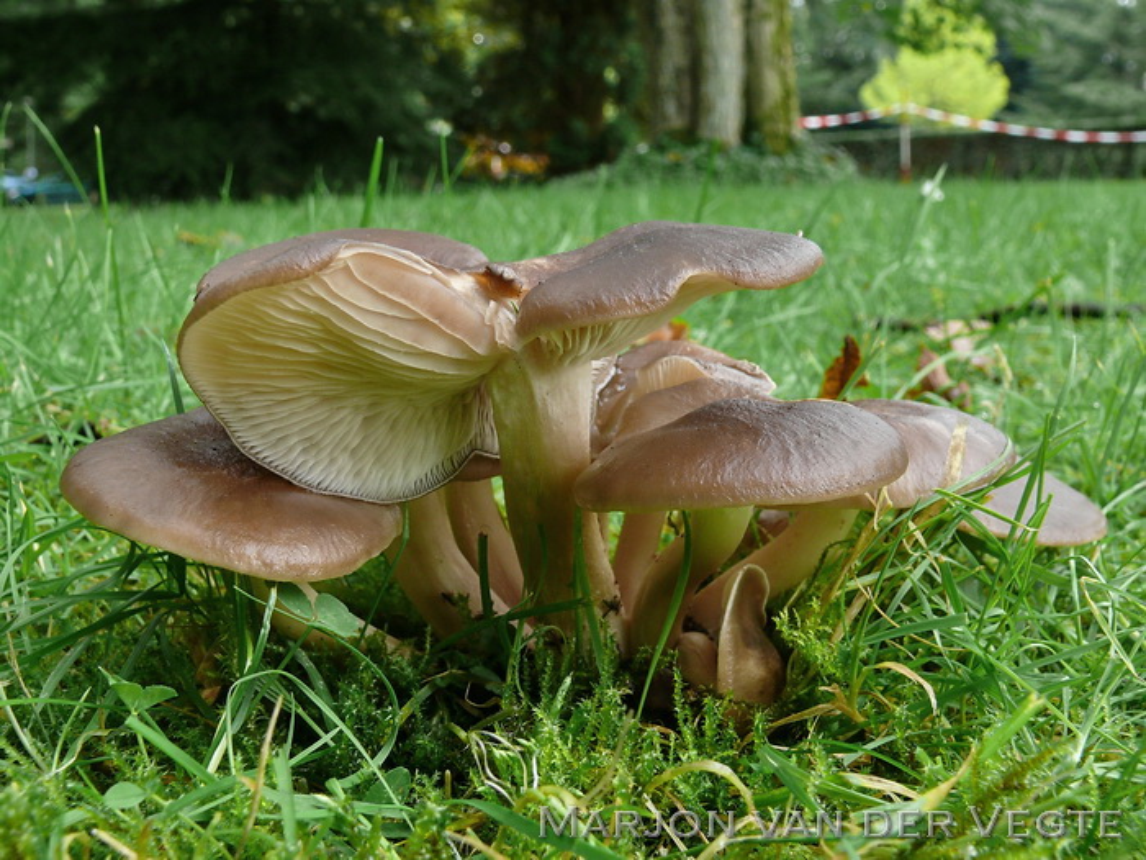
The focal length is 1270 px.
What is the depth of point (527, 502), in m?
0.29
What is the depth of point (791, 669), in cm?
27.9
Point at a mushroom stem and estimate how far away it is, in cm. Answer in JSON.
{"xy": [549, 479], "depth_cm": 29.2}
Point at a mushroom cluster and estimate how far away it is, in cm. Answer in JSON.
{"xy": [544, 418], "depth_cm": 28.6}
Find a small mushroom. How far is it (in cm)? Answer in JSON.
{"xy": [742, 477], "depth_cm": 24.6}
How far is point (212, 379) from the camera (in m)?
0.27
